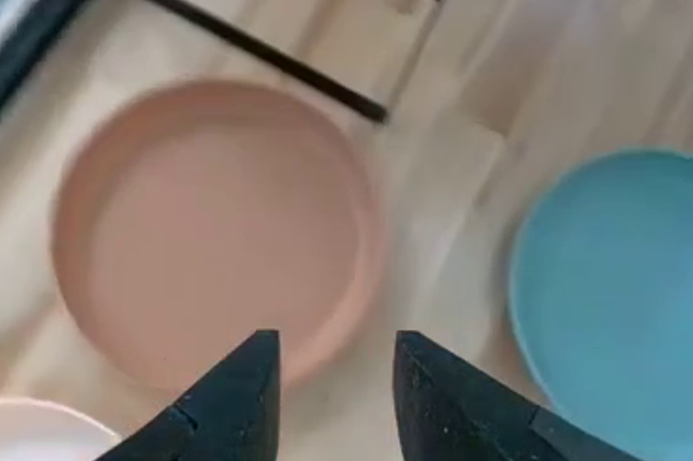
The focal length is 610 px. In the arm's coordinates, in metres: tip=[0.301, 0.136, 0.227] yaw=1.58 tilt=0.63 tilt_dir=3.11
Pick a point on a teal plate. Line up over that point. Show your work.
Teal plate: at (669, 307)
Spot straight below the gripper: (298, 405)
Offset right in the picture ~ 0.224 m
Offset up in the picture ~ 0.055 m
Picture right, in the arm's axes = (cos(yaw), sin(yaw)) = (cos(1.58), sin(1.58)) = (-0.009, 1.000)
Picture up, in the arm's axes = (-sin(yaw), cos(yaw)) = (-1.000, -0.009)
Move = offset right * picture right + offset up * picture up = 0.224 * (-0.009, 1.000) + 0.055 * (-1.000, -0.009) = (-0.057, 0.224) m
New position = tip + move = (0.301, 0.136) + (-0.057, 0.224) = (0.244, 0.360) m
Length of the move = sqrt((-0.057)**2 + 0.224**2) = 0.231 m
Already lined up (within 0.02 m)? 0.231 >= 0.02, so no
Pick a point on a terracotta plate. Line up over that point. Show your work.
Terracotta plate: at (217, 213)
Spot straight below the gripper: (298, 405)
Offset right in the picture ~ -0.047 m
Offset up in the picture ~ 0.110 m
Picture right, in the arm's axes = (cos(yaw), sin(yaw)) = (cos(1.58), sin(1.58)) = (-0.009, 1.000)
Picture up, in the arm's axes = (-sin(yaw), cos(yaw)) = (-1.000, -0.009)
Move = offset right * picture right + offset up * picture up = -0.047 * (-0.009, 1.000) + 0.110 * (-1.000, -0.009) = (-0.110, -0.048) m
New position = tip + move = (0.301, 0.136) + (-0.110, -0.048) = (0.191, 0.088) m
Length of the move = sqrt((-0.110)**2 + (-0.048)**2) = 0.120 m
Already lined up (within 0.02 m)? 0.120 >= 0.02, so no
